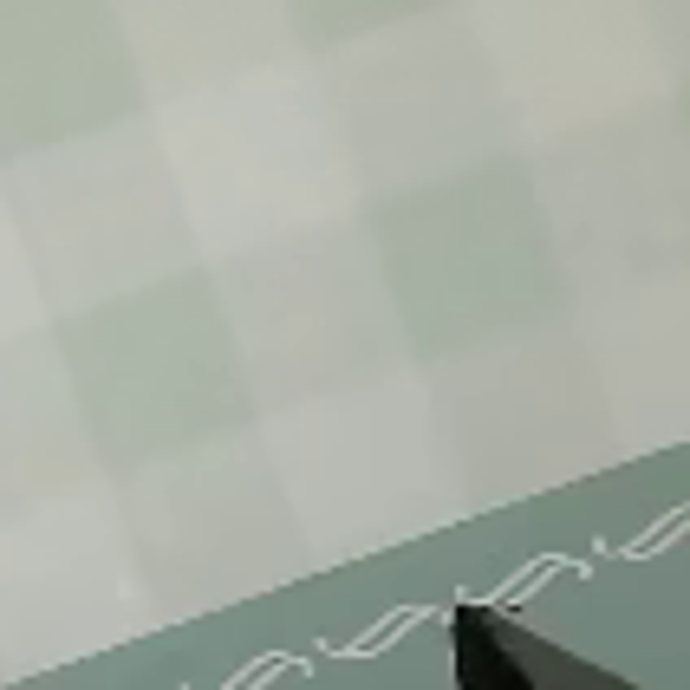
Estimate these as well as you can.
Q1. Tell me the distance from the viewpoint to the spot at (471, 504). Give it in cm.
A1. 37.1

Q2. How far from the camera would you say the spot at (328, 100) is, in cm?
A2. 36.7

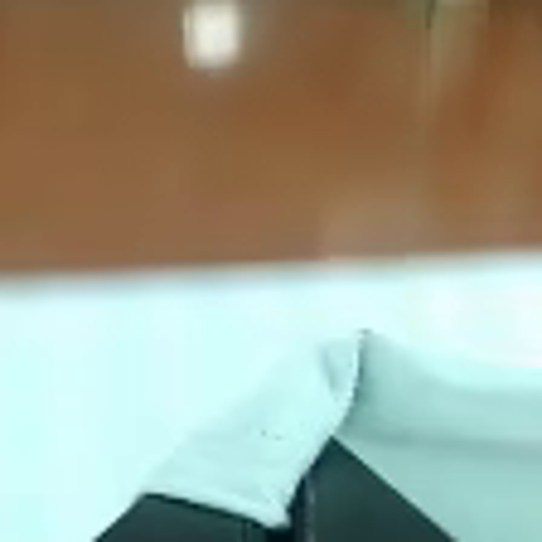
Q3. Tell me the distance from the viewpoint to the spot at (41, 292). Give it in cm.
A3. 93.6

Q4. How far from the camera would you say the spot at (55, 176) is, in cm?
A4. 104.7

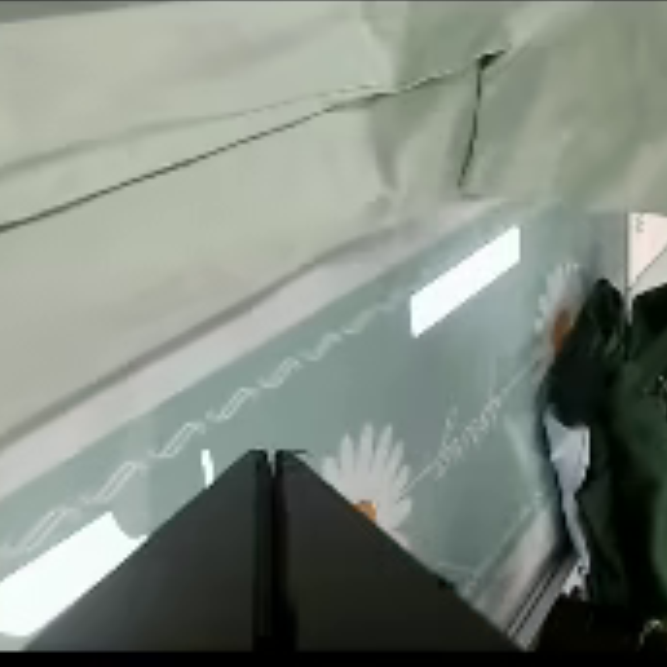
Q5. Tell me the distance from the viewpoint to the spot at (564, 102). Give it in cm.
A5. 50.4

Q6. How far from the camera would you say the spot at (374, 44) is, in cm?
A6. 44.9

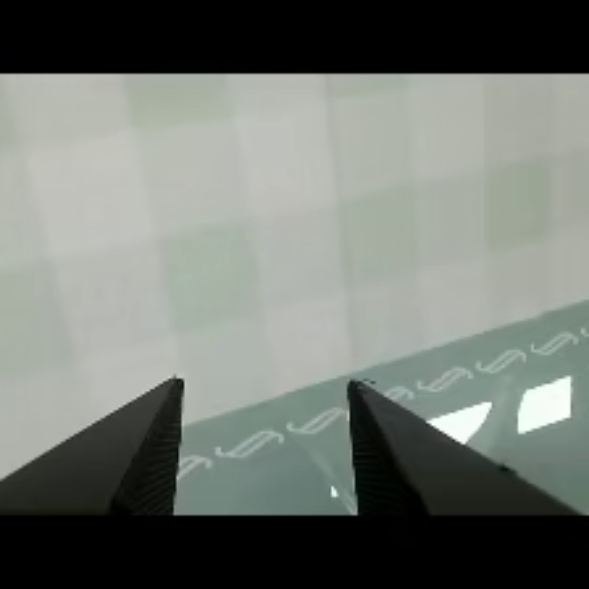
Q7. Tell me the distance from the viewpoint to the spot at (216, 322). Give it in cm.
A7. 25.9

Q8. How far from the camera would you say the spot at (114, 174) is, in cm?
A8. 22.9

